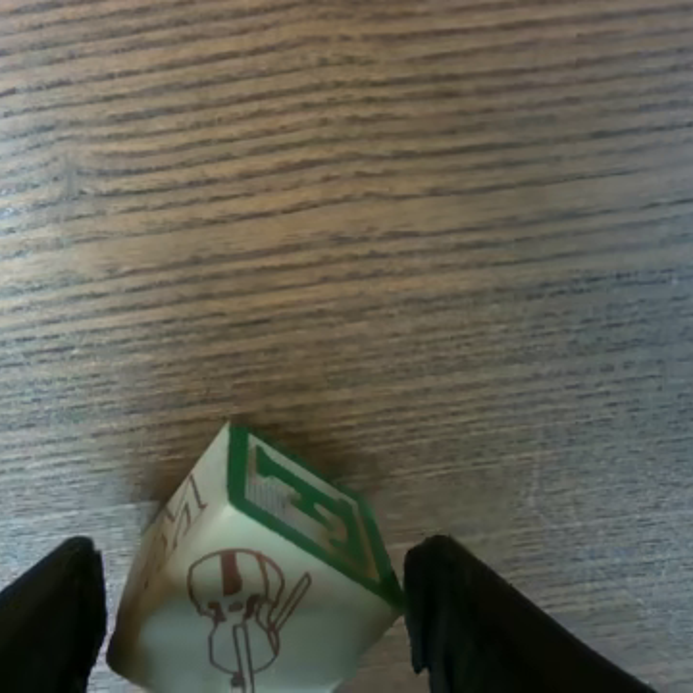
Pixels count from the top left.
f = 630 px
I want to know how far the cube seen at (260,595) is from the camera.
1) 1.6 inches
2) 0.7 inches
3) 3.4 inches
3) 3.4 inches
